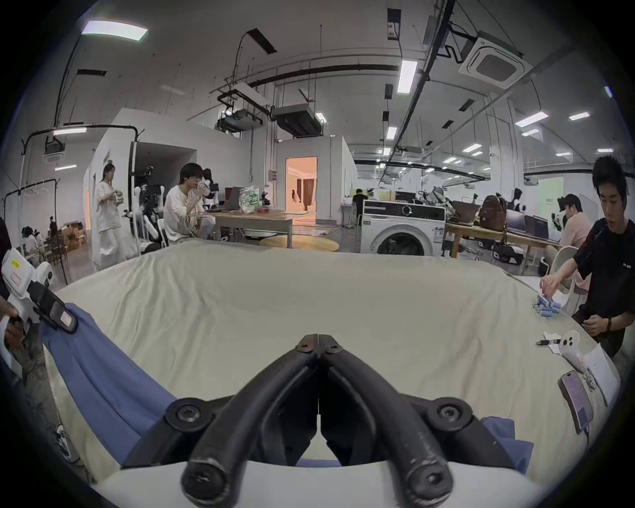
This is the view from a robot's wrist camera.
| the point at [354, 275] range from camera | 65 centimetres |
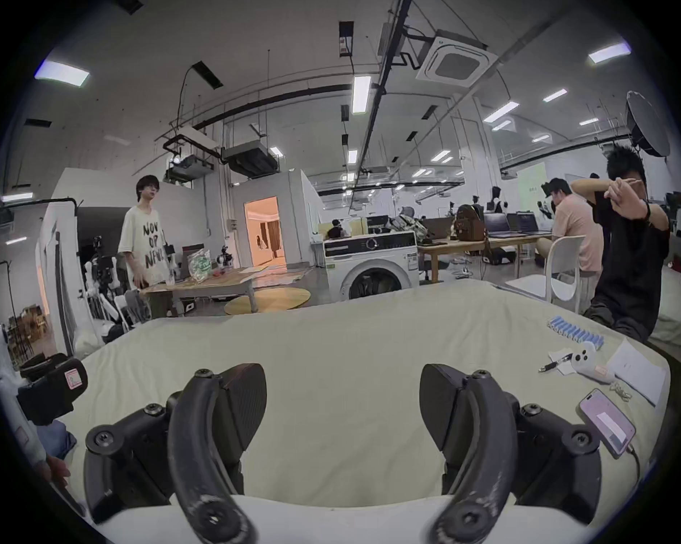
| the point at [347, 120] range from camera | 629 centimetres |
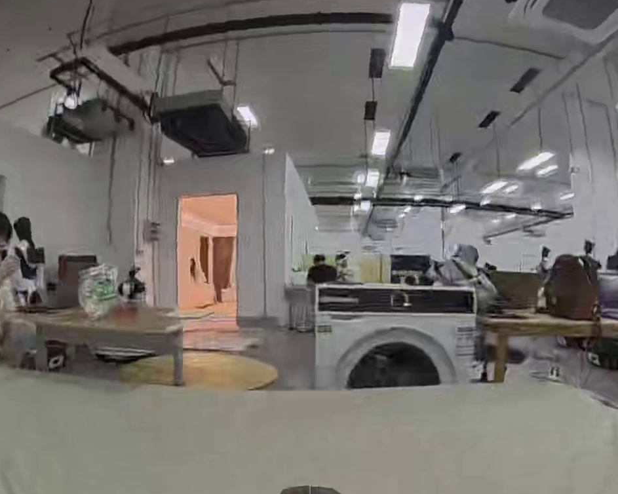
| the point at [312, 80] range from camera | 747 centimetres |
